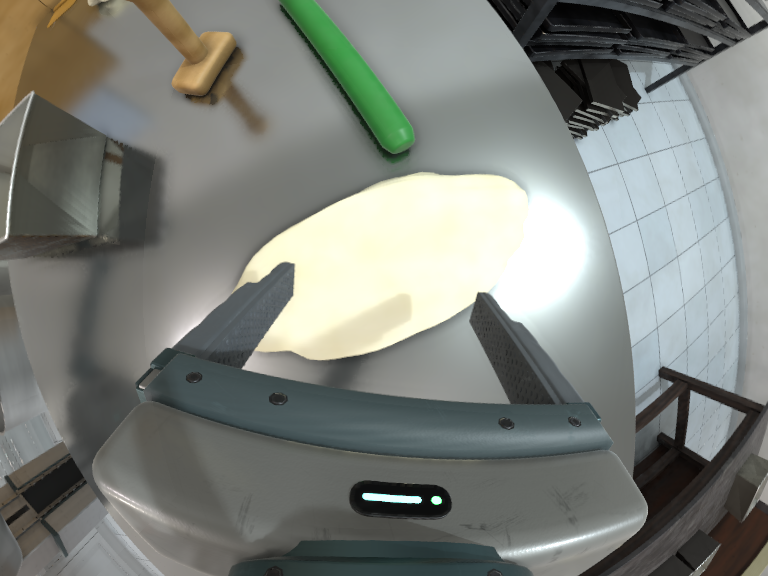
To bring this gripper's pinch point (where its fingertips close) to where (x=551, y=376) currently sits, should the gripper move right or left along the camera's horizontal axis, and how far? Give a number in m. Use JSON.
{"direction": "right", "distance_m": 0.070}

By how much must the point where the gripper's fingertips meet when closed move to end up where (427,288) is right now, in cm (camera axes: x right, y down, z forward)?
(3.9, -0.3, 6.8)

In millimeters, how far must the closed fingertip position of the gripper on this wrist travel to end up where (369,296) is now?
68

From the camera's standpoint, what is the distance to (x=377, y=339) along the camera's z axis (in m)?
0.280

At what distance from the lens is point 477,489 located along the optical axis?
0.165 feet

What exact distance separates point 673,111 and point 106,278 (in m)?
2.649

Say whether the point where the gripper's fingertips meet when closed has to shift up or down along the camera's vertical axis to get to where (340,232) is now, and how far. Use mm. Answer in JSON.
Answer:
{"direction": "up", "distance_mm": 54}

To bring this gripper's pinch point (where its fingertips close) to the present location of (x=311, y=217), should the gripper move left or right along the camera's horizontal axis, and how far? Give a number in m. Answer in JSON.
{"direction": "left", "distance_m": 0.067}

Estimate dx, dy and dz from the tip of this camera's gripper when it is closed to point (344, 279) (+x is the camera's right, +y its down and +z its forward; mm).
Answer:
(-36, -11, 66)

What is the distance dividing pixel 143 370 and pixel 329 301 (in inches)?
10.28

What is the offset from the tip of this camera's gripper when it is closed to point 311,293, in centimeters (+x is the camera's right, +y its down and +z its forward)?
(-6.7, 0.1, 6.6)

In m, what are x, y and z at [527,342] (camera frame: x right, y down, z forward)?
(0.072, 0.027, 0.141)

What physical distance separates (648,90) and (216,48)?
7.149 feet

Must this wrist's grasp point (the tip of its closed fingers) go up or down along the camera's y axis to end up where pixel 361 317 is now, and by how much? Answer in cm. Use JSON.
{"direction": "down", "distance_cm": 2.3}

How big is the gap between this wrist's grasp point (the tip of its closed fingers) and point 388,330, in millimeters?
79

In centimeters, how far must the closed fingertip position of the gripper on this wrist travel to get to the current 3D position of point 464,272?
10.2

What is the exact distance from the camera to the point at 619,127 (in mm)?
1117

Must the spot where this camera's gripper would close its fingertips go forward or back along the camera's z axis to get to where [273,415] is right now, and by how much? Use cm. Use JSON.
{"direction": "back", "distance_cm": 14.6}

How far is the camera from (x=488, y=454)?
61 mm

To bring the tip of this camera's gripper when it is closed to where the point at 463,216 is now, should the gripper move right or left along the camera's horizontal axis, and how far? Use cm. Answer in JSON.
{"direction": "right", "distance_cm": 7.3}
